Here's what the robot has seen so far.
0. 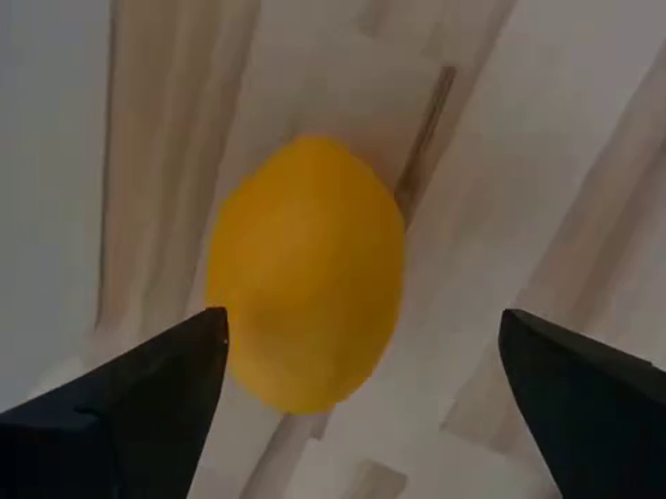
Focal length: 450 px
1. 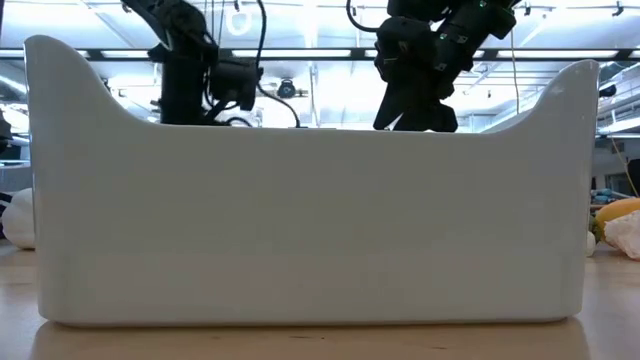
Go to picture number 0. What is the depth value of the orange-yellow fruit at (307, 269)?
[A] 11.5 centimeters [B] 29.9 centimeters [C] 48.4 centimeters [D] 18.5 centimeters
[A] 11.5 centimeters
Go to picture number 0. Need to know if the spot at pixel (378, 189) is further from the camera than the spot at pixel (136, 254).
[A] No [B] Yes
[A] No
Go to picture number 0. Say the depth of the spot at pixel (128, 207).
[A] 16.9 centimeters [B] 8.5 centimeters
[A] 16.9 centimeters
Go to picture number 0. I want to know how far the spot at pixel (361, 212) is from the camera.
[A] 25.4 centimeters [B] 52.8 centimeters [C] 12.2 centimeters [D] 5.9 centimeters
[C] 12.2 centimeters
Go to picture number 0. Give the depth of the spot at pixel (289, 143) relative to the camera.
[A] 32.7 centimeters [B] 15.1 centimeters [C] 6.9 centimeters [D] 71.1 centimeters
[B] 15.1 centimeters
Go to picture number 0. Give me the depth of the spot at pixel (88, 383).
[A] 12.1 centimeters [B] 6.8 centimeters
[B] 6.8 centimeters
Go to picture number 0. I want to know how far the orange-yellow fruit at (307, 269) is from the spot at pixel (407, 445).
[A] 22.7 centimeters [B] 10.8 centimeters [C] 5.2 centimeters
[B] 10.8 centimeters
